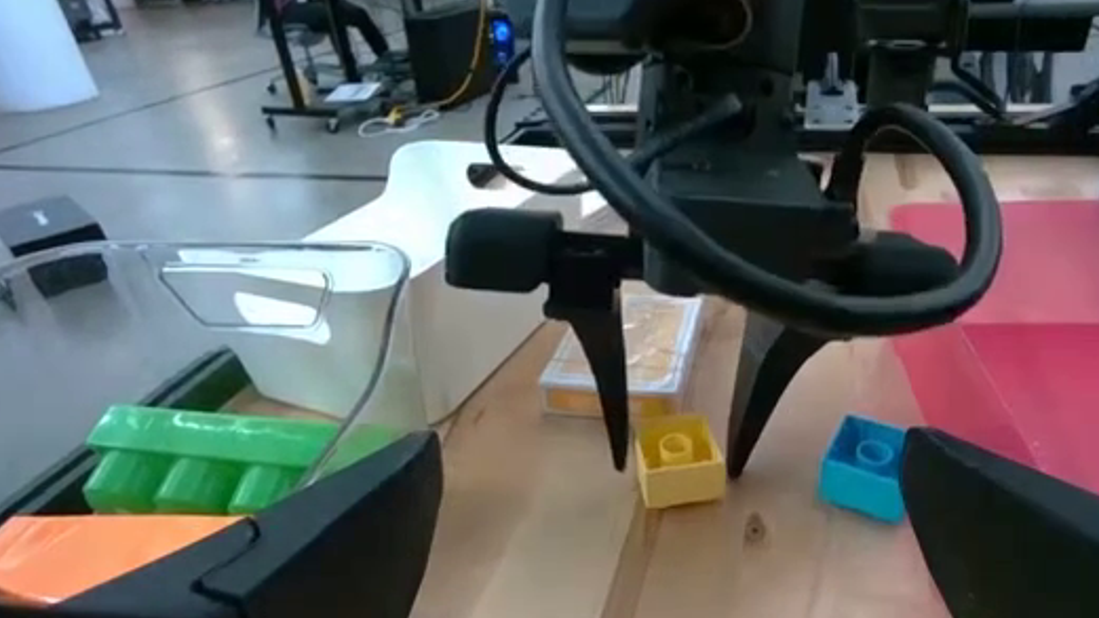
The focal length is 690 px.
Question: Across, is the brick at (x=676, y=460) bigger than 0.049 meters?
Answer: no

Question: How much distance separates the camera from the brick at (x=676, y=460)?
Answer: From the lens, the brick at (x=676, y=460) is about 26.6 centimeters away.

